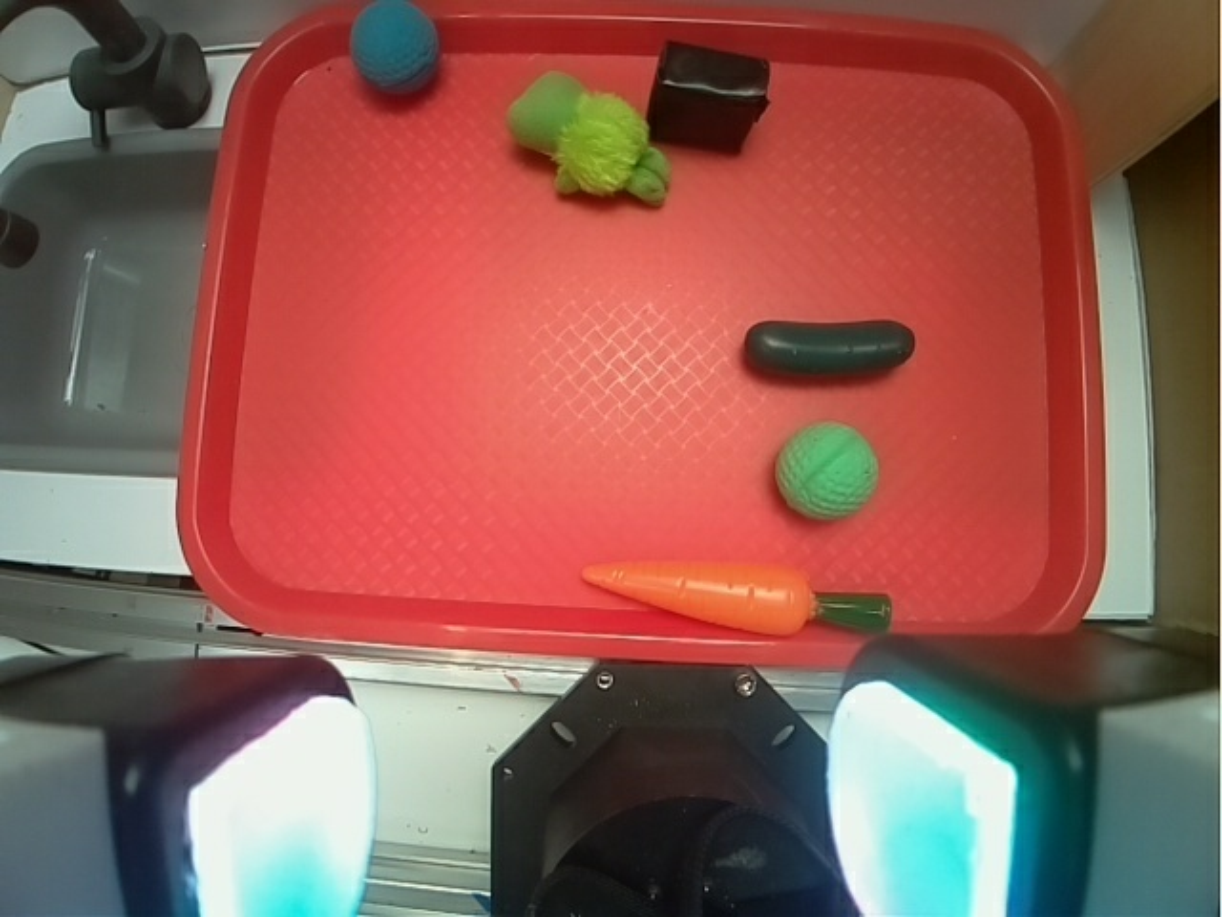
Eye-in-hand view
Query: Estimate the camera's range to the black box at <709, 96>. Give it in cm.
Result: roughly 26.7 cm
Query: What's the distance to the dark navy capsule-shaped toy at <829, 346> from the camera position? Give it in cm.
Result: roughly 27.2 cm
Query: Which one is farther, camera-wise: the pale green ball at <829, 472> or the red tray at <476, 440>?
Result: the red tray
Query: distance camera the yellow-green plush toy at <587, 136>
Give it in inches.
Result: roughly 10.8 in
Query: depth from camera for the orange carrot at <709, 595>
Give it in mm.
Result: roughly 266 mm
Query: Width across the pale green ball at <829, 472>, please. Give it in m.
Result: roughly 0.041 m
